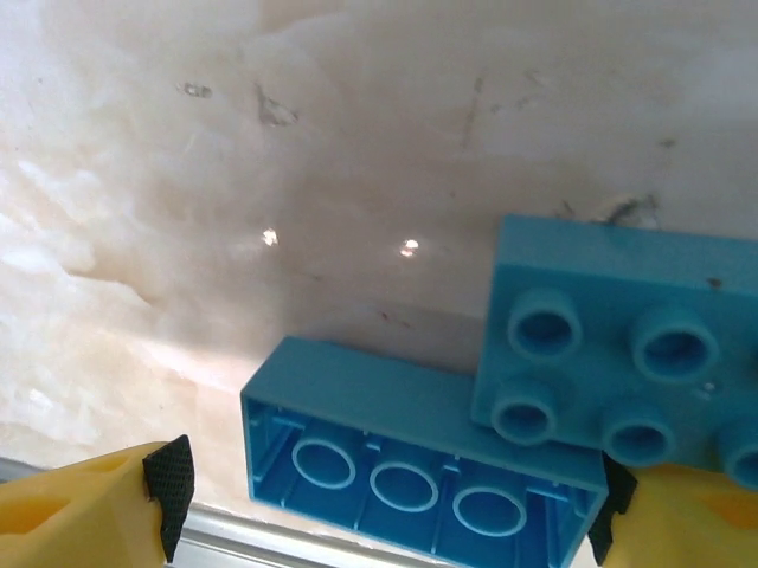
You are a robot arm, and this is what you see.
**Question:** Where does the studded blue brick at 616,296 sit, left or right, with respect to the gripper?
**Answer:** right

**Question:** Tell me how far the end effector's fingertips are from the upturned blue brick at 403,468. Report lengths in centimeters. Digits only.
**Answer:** 0.5

